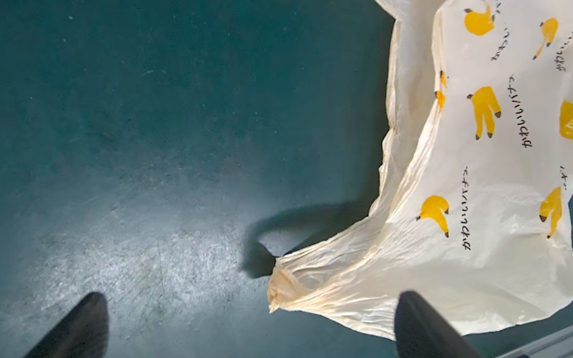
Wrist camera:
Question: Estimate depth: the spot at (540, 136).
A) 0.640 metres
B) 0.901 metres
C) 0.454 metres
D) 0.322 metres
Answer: C

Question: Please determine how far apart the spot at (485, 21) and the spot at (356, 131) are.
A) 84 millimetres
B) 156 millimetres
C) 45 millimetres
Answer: B

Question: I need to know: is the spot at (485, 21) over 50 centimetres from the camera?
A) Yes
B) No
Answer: B

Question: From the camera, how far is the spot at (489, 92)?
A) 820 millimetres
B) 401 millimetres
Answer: B

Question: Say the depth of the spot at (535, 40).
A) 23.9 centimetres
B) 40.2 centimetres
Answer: B

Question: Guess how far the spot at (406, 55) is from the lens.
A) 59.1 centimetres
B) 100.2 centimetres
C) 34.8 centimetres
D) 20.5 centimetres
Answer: C

